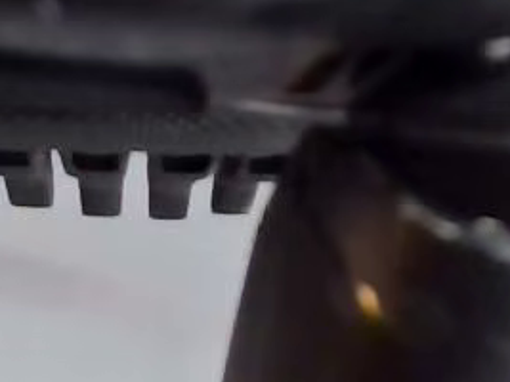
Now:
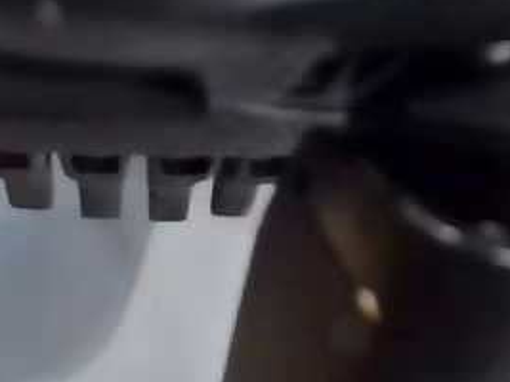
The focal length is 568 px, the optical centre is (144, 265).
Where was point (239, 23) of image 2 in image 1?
on the gripper
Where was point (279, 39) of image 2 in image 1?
on the gripper
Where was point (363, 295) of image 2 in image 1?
on the gripper
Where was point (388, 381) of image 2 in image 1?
on the gripper
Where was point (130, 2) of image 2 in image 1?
on the gripper
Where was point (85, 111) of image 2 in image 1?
on the gripper
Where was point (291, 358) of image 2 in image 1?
on the gripper
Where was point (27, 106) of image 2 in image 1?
on the gripper
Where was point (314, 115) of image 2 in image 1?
on the gripper
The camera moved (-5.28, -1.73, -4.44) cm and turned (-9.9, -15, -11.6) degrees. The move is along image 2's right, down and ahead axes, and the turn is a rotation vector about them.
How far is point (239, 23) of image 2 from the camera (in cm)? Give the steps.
In image 1: it moves with the camera, so can't triangulate
Depth ≈ 5.0 cm
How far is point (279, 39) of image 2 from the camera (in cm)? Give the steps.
In image 1: it moves with the camera, so can't triangulate
Depth ≈ 5.2 cm
